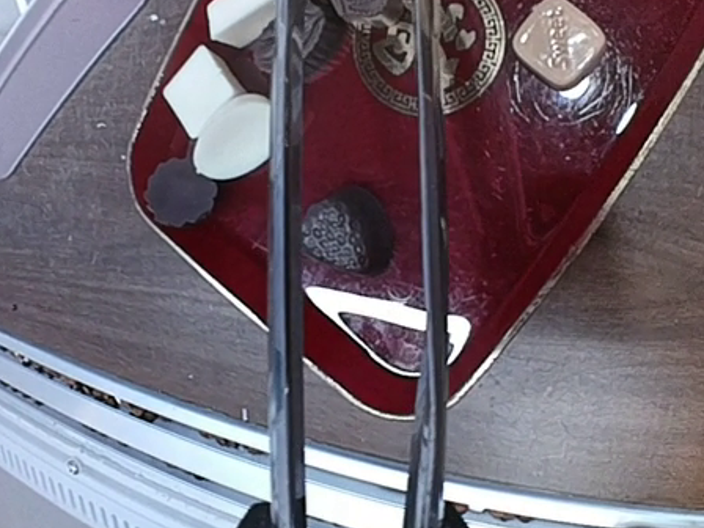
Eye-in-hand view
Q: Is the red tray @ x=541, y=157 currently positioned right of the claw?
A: Yes
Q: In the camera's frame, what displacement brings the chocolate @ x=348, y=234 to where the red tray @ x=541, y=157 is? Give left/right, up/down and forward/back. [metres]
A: right by 0.064, up by 0.025, back by 0.014
